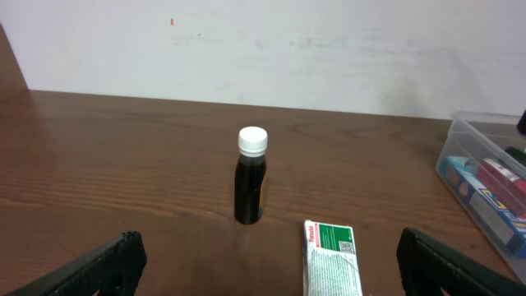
how far do I still have to push forward to be even with the small dark bottle seen at (251, 169)
171 millimeters
Q: lateral offset of the small dark bottle seen at (251, 169) from the end effector's fingertips.
left 14 millimeters
In gripper terms, how much left/right and up/down until the tool tip points at the green-and-white box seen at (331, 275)?
right 59 millimeters / down 129 millimeters
find the forward offset of the container seen at (482, 175) from the fingertips along the gripper's pointing direction
217 millimeters
